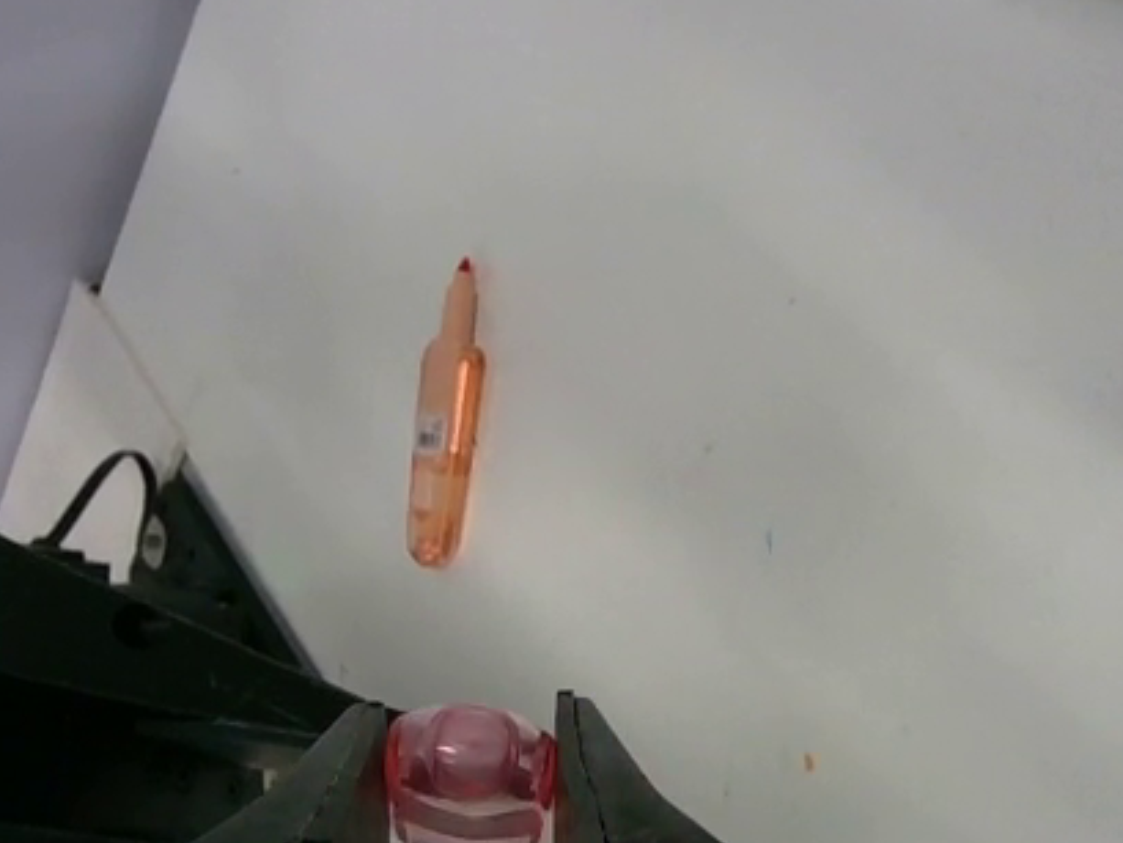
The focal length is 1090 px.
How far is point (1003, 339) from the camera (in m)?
0.274
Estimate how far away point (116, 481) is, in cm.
61.8
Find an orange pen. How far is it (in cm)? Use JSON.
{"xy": [448, 391], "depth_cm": 40.5}
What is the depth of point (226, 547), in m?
0.532
